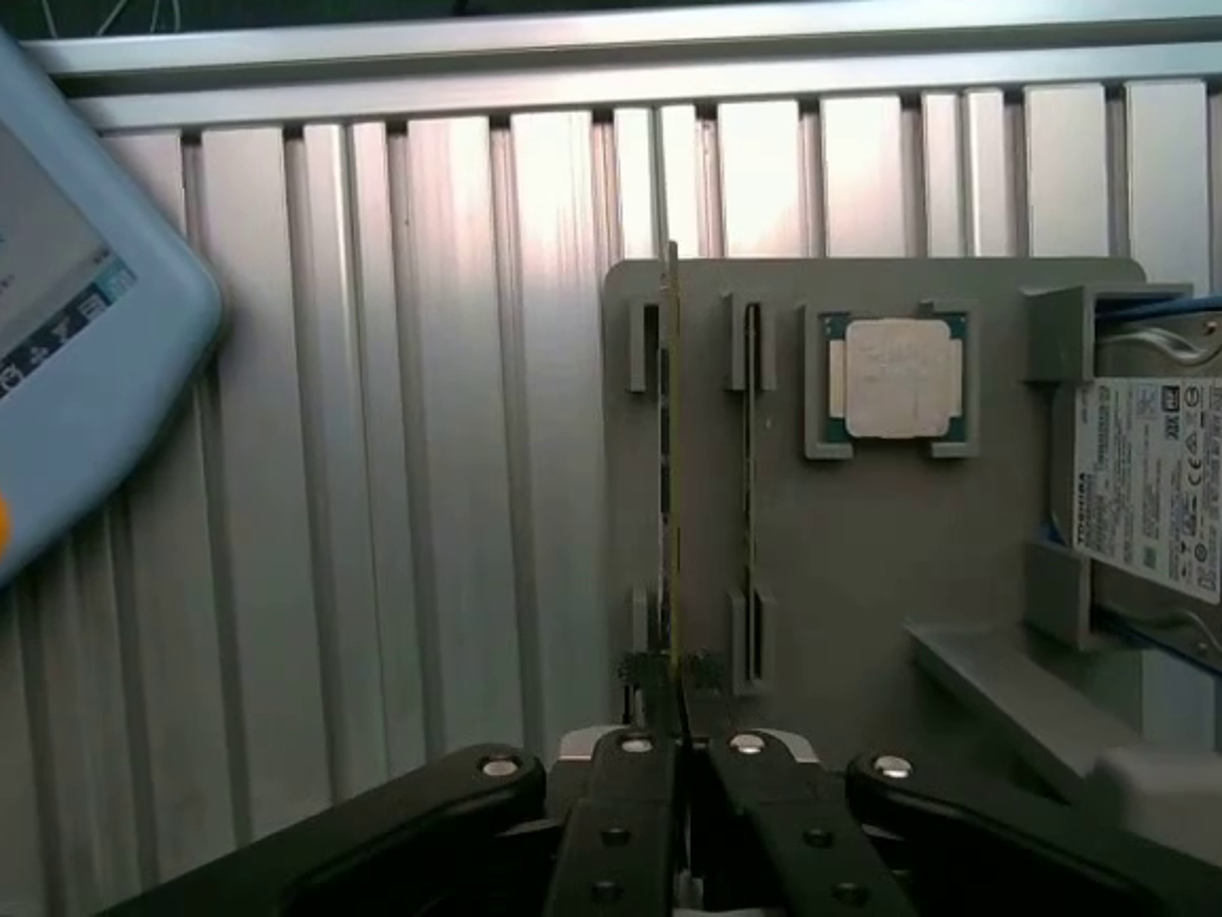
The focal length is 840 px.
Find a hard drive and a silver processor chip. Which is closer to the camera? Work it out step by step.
Hard drive: at (1159, 486), depth ≈ 24.6 cm
Silver processor chip: at (894, 378), depth ≈ 30.1 cm
Depths: 24.6 < 30.1
Closer to the camera: hard drive
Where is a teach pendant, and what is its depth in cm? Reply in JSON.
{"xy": [45, 327], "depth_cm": 29.0}
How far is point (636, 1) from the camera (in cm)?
113.0
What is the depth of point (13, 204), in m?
0.290
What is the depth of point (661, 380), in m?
0.298
